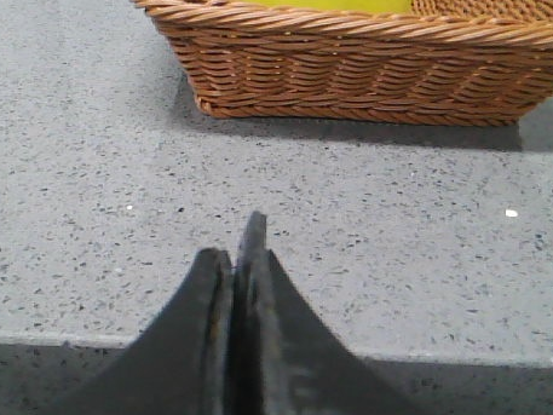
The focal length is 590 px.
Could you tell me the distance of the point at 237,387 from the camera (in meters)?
0.098

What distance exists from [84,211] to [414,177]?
14.7cm

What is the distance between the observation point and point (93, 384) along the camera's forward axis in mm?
70

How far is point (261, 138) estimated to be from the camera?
0.297m

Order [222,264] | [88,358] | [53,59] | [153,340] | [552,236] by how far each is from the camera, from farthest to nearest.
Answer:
[53,59], [552,236], [88,358], [222,264], [153,340]

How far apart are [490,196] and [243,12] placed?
13.5 cm

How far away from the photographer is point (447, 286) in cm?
21.8

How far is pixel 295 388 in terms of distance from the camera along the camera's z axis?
0.232 feet

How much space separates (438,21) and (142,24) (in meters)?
0.249

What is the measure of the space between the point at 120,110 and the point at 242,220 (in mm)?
116

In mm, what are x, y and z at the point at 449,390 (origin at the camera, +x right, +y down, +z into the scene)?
(53, 56, 194)

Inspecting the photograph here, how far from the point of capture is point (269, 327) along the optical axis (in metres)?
0.088

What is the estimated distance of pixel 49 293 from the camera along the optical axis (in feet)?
0.655

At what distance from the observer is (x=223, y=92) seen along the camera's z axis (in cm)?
29.7

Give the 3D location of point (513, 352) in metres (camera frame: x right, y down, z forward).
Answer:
(0.073, 0.045, 0.195)

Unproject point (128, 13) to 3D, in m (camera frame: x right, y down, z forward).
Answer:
(-0.116, -0.152, 0.451)

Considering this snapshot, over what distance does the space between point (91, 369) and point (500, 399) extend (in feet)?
0.419

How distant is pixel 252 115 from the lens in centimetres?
31.2

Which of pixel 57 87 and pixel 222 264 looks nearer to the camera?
pixel 222 264

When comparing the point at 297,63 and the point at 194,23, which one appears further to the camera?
the point at 297,63

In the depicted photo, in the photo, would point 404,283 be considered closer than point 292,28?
Yes

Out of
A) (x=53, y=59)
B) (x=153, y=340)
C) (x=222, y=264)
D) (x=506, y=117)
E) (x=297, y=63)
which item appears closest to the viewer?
(x=153, y=340)

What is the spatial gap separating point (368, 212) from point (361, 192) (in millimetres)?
14
